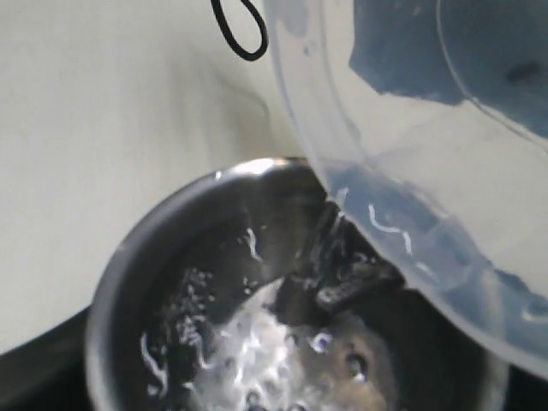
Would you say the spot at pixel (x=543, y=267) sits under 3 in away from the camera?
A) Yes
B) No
B)
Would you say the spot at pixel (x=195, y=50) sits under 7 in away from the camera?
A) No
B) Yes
A)
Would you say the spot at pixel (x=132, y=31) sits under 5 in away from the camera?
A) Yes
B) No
B)
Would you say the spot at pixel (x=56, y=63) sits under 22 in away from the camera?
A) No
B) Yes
B)
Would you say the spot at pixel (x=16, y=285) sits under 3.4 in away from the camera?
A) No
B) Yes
A)
